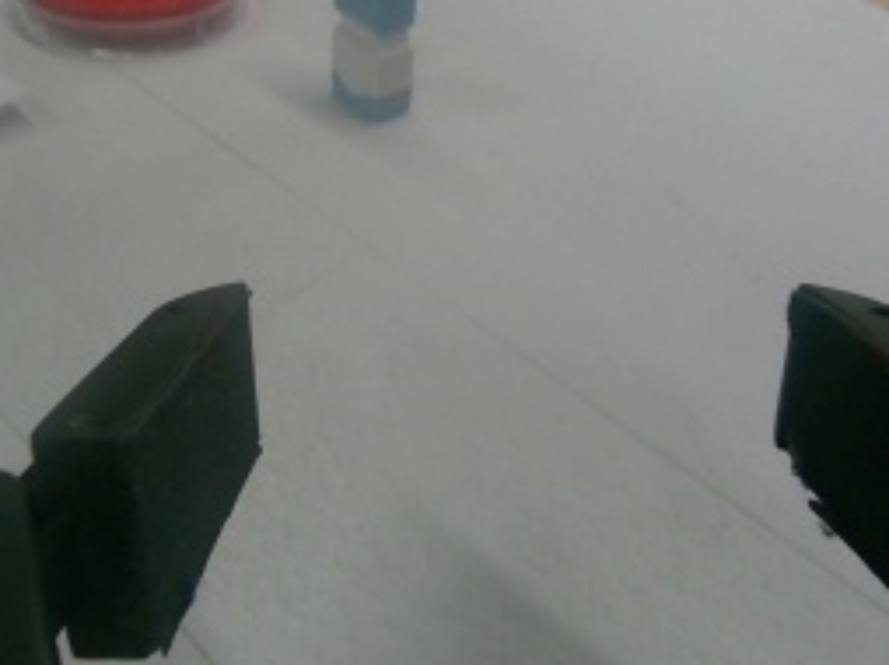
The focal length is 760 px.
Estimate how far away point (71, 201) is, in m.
0.21
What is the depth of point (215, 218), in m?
0.21
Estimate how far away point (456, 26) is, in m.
0.30
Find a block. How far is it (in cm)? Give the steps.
Position in the image: (372, 12)
Edge pixels: (337, 12), (414, 12)
Apparent span = 414 - 337 = 77 px
Real span: about 2.4 cm
Distance = focal length * real span / apparent span = 760 * 2.4 / 77 = 23.7 cm
